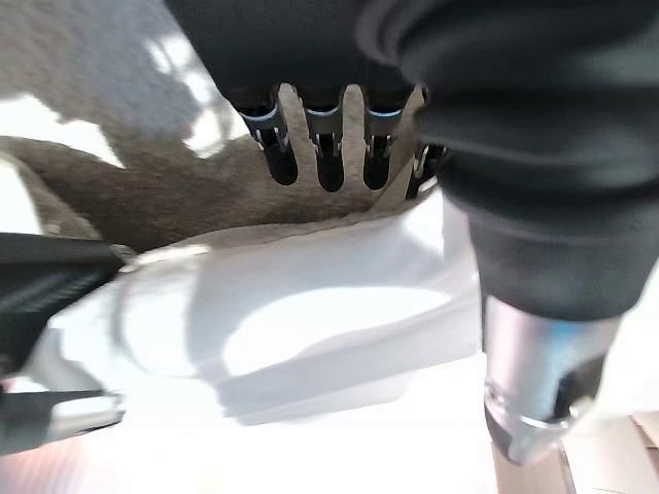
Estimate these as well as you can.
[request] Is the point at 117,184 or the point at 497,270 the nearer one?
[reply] The point at 497,270
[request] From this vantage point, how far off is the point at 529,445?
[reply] About 0.087 metres
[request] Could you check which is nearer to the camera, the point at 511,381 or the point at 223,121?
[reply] The point at 511,381
